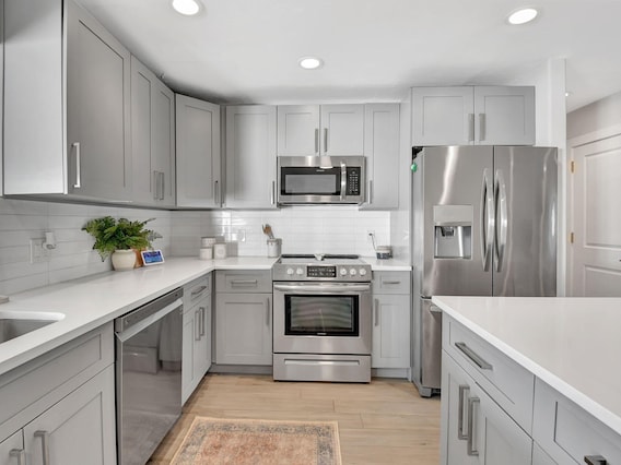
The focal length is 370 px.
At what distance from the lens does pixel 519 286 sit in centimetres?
270

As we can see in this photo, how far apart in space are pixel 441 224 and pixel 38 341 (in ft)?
8.00

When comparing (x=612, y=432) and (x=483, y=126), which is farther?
(x=483, y=126)

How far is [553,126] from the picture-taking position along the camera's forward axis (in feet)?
8.94

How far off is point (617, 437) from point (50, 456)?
1.44 m

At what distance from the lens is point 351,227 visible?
3.60 metres

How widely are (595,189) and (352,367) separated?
292 centimetres

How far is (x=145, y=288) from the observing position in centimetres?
187

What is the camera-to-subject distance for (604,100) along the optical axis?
349cm

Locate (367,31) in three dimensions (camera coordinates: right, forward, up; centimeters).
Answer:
(33, 216, 118)

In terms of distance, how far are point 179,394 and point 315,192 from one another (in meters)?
1.88

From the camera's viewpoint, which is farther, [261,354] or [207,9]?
[261,354]

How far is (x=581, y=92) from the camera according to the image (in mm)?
3302

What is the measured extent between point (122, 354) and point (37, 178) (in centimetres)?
87

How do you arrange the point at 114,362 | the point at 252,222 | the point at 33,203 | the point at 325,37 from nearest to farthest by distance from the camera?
1. the point at 114,362
2. the point at 33,203
3. the point at 325,37
4. the point at 252,222

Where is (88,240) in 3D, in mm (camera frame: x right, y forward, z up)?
(-1446, 2319, -53)

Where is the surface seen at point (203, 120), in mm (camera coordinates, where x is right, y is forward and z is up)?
(-924, 3126, 968)

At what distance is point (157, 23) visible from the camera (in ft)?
6.63

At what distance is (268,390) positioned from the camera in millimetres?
2753

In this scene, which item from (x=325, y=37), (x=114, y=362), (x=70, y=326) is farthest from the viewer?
(x=325, y=37)

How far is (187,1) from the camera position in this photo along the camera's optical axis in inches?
71.5

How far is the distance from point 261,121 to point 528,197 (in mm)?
2209

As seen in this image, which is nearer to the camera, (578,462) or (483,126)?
(578,462)
